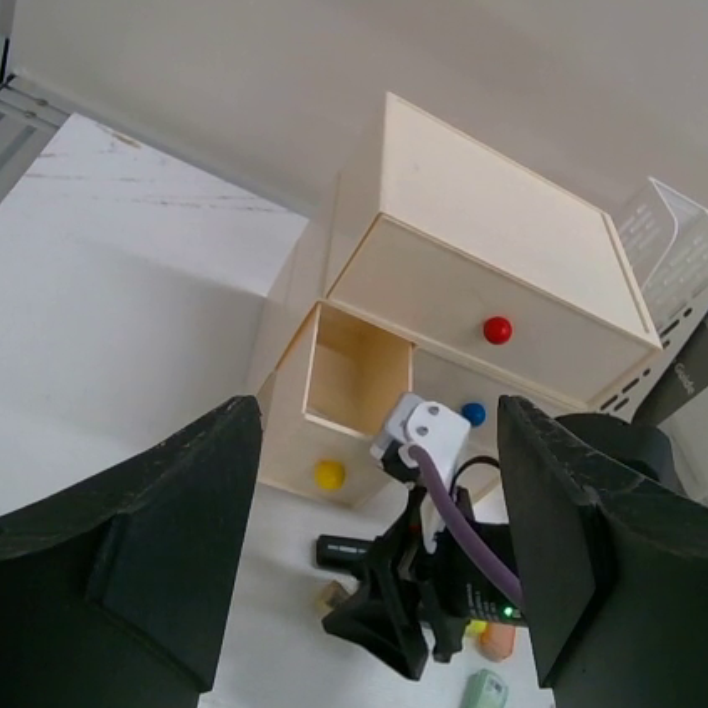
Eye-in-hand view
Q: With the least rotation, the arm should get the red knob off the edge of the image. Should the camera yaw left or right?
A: left
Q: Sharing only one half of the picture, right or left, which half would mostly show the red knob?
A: right
